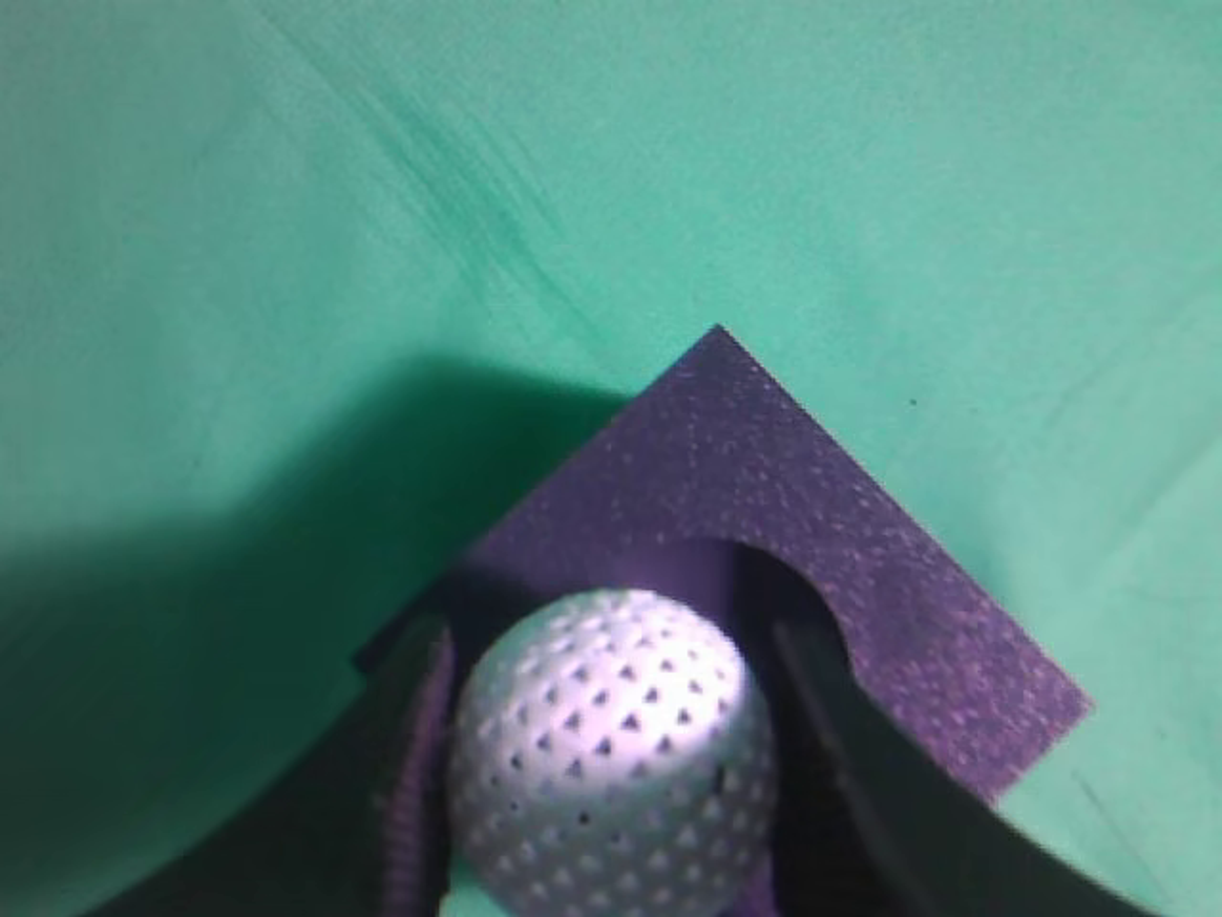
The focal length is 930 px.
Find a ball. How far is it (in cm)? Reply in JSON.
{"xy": [611, 765], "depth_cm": 9.5}
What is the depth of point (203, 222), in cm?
26.8
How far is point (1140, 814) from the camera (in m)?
0.216
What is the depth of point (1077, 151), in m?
0.250
